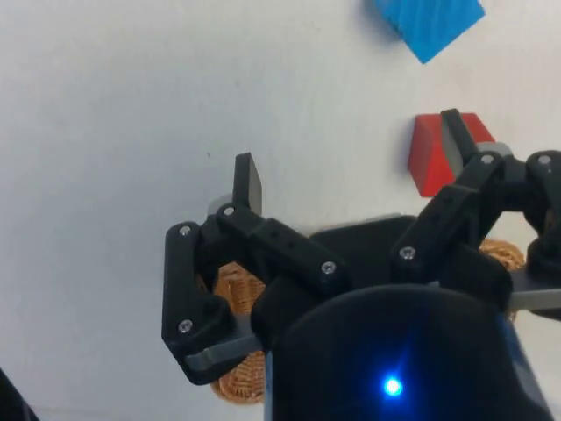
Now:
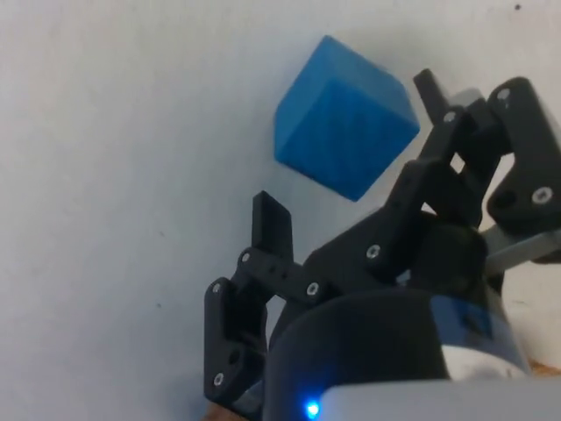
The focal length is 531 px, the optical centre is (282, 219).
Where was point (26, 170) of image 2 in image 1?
out of view
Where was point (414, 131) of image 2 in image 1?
[482, 14]
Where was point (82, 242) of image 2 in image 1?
[167, 78]
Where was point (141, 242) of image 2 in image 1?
[217, 89]
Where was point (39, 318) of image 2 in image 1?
[96, 149]
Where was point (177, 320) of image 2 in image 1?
[218, 173]
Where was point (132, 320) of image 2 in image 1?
[179, 166]
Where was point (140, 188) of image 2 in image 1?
[236, 37]
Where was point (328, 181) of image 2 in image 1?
[412, 41]
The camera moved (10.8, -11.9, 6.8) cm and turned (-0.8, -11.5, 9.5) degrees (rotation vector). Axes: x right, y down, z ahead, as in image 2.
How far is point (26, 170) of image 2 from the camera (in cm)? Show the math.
Match in image 1: out of view, so can't triangulate
Depth by eye ≈ 31.6 cm
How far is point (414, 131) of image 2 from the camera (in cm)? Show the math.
Match in image 1: (482, 14)
Lens distortion: small
Without the rotation = (482, 14) rotated by (0.8, 11.5, -9.5) degrees = (574, -58)
Parallax in y = -58 - 131 = -189 px
Pixels from centre = -58 - 219 = -277 px
Depth = (focal length × move down - pixels from centre × move ahead) / parallax = (531 × (-11.9) - (-277) × 6.8) / (-189) = (-6318.9 - (-1883.6)) / (-189) = -4435.3 / (-189) = 23.5 cm
